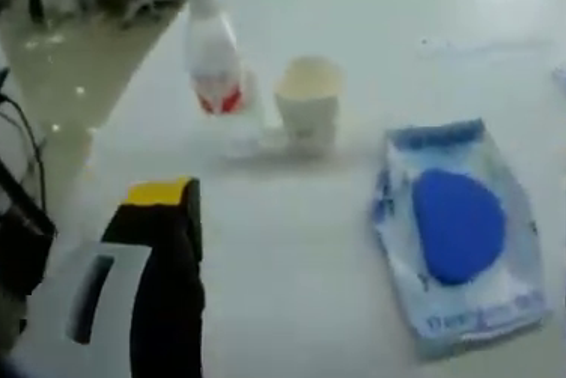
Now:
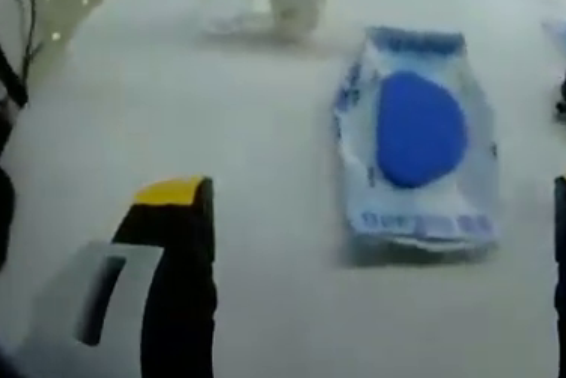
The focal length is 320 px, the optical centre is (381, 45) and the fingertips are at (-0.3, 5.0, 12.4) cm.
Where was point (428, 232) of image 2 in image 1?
[489, 321]
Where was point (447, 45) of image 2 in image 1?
[468, 133]
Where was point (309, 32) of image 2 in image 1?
[329, 145]
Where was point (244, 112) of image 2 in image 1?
[285, 240]
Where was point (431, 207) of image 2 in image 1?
[488, 297]
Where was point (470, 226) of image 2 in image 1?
[526, 303]
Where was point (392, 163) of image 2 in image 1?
[441, 264]
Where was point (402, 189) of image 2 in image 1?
[456, 286]
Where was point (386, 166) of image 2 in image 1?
[436, 269]
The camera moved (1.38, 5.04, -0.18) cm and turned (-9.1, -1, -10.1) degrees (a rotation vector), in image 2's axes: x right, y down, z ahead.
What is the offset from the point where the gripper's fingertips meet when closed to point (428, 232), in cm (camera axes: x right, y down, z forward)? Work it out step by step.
In image 1: (489, 321)
Lens distortion: too large to triangulate
Estimated depth ≈ 16.4 cm
Right of the camera ≈ 2.8 cm
Down from the camera ≈ 11.0 cm
Offset = (right, down, depth) - fingertips = (2.8, 11.0, 16.4) - (-0.3, 5.0, 12.4) = (3.1, 6.0, 4.0) cm
If I closed now, would that point be between the fingertips? no
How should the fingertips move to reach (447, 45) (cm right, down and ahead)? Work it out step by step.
In image 1: (468, 133)
Lens distortion: too large to triangulate
Estimated depth ≈ 31.0 cm
Right of the camera = (x - centre x) × depth / focal length = (447 - 381) × 31.0 / 320 = 6.4 cm
Down from the camera = (y - centre y) × depth / focal length = (45 - 45) × 31.0 / 320 = 0.0 cm
Offset = (right, down, depth) - fingertips = (6.4, 0.0, 31.0) - (-0.3, 5.0, 12.4) = (6.7, -5.0, 18.6) cm
If I closed now, would that point be between the fingertips? no
